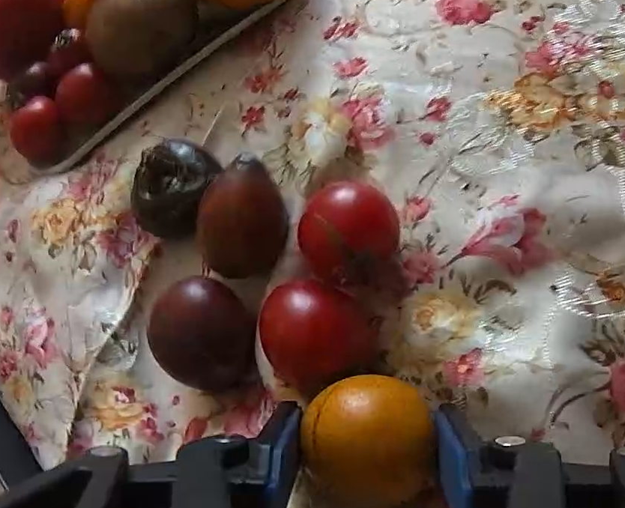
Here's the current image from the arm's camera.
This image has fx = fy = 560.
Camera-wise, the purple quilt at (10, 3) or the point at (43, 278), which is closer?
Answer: Purple quilt not found.
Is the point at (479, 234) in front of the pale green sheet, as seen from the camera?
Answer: No pale green sheet in this image.
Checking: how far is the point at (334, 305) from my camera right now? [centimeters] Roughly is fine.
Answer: 16
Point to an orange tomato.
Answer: (367, 438)
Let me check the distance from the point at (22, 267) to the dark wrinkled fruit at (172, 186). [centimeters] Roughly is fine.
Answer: 10
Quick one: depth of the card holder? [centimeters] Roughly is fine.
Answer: Not visible.
